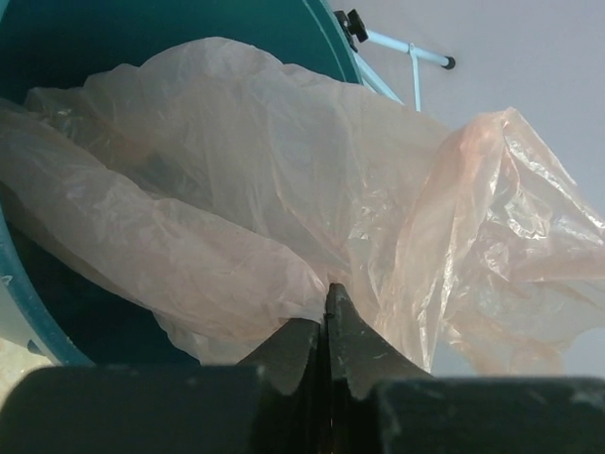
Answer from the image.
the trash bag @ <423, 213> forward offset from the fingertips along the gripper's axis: 3.7 centimetres.
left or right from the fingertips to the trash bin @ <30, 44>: Left.
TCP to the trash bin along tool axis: 16.6 centimetres.
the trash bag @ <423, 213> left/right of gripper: Right.
